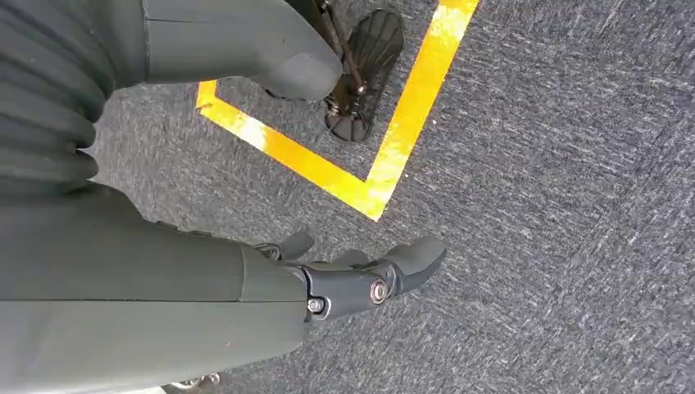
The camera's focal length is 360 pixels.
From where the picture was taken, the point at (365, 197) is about 68.3 centimeters away.
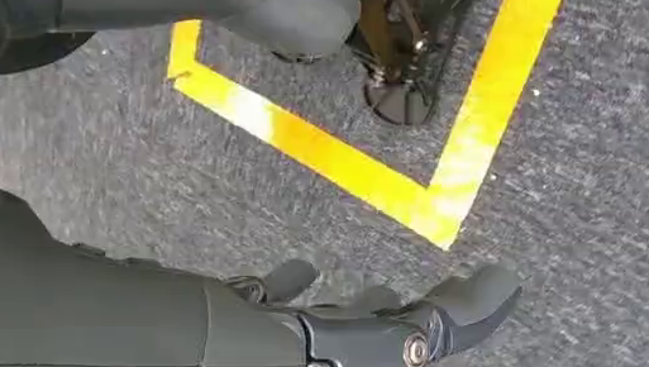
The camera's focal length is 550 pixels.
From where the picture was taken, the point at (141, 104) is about 98.8 centimeters away.
